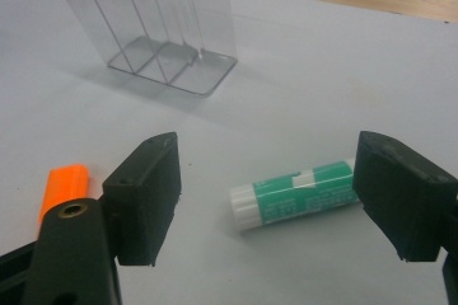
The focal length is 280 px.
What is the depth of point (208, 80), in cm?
25.3
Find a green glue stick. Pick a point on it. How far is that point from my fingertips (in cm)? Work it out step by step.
Where the fingertips would meet: at (269, 168), depth ~ 11.2 cm
Green glue stick: at (307, 192), depth ~ 15.5 cm
Ahead = object depth - fingertip depth = 15.5 - 11.2 = 4.3 cm
Right of the fingertips ~ 2.4 cm
Down from the fingertips ~ 1.6 cm
Straight-line distance = sqrt(ahead**2 + right**2 + down**2) = sqrt(4.3**2 + 2.4**2 + 1.6**2) = 5.2 cm
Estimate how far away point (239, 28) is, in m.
0.301
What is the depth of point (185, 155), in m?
0.207
